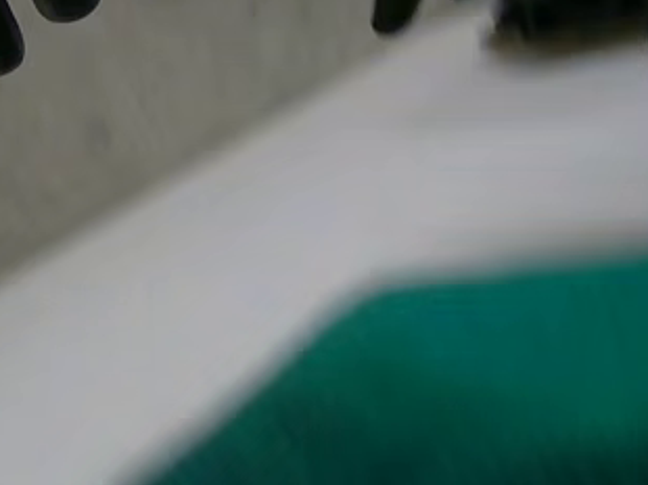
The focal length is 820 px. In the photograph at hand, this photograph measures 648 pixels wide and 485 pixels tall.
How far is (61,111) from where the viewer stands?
0.684 m

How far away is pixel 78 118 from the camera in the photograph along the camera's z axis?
694 millimetres

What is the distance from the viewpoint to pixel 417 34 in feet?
2.988

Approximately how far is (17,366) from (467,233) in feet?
0.869

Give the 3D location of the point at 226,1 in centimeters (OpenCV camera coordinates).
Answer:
(-9.2, -22.7, 77.3)

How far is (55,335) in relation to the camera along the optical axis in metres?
0.486

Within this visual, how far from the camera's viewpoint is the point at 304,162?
615 mm

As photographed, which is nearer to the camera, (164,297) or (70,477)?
(70,477)

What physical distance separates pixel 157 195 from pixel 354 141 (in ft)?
0.648

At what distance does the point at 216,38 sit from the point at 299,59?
9.7cm

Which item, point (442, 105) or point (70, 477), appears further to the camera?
point (442, 105)

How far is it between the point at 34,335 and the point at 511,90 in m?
0.354

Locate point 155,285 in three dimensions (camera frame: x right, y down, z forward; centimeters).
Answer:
(-10.2, 2.6, 49.5)

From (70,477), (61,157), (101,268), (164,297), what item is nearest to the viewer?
(70,477)

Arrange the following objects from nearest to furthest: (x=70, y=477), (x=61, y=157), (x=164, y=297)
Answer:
(x=70, y=477) < (x=164, y=297) < (x=61, y=157)

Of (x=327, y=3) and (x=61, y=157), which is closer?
(x=61, y=157)

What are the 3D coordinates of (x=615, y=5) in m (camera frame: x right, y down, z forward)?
(0.188, -0.153, 0.534)

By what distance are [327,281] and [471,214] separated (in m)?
0.079

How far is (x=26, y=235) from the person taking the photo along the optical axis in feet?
2.207

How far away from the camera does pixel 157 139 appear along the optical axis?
0.740 meters

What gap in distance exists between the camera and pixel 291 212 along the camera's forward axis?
517mm

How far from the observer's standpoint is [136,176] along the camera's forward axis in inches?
28.72

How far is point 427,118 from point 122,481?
363 mm
